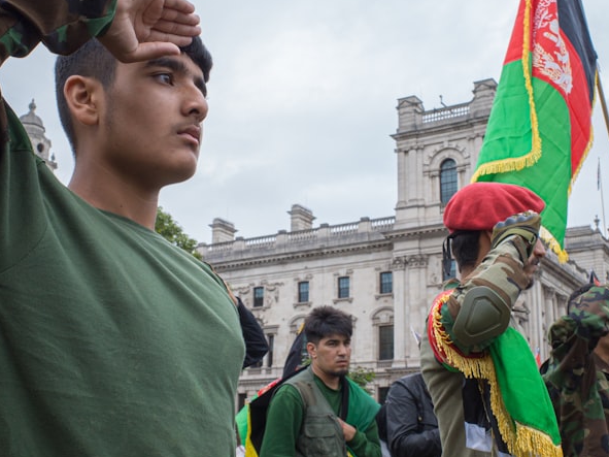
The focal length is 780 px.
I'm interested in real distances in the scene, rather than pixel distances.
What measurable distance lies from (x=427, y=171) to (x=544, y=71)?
3858 centimetres

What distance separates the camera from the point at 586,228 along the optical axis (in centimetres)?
6002

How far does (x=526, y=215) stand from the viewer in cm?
311

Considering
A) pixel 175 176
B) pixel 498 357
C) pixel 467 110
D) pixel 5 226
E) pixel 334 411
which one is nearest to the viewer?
pixel 5 226

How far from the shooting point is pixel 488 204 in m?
3.32

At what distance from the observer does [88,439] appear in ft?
4.76

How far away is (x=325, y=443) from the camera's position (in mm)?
4915

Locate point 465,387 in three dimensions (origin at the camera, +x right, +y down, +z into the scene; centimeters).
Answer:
(67, 66, 319)

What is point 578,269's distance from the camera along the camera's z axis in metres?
53.6

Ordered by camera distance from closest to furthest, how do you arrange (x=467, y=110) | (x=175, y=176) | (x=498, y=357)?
1. (x=175, y=176)
2. (x=498, y=357)
3. (x=467, y=110)

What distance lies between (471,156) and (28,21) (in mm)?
42837

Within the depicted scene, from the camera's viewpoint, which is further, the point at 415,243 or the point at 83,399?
the point at 415,243

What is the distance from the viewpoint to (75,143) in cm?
196

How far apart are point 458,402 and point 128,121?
1.97m

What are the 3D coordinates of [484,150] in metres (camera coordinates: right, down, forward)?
(1.34, -0.58, 5.66)

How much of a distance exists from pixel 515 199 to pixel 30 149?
2344 mm

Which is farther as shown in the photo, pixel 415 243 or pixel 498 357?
pixel 415 243

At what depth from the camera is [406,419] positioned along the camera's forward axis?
5274 mm

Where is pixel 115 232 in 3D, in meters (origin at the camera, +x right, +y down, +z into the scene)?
(-0.41, 0.01, 1.75)

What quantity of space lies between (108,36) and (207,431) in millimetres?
822

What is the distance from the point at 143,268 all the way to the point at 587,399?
2.53 meters

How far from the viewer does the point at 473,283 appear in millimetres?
2831

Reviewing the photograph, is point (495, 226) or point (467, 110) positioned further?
point (467, 110)
